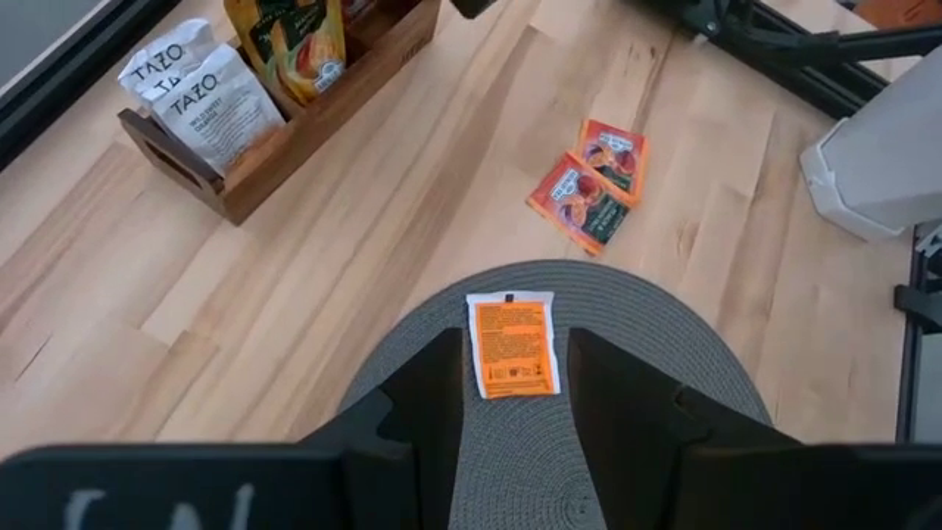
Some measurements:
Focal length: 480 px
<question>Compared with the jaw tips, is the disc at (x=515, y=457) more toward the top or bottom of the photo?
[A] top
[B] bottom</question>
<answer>[B]</answer>
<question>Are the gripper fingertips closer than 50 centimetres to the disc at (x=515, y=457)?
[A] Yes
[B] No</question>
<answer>[A]</answer>
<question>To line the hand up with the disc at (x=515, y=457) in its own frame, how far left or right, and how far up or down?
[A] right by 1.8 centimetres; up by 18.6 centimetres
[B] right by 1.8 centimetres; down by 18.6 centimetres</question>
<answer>[B]</answer>
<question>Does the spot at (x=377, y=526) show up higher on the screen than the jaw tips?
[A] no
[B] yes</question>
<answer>[A]</answer>
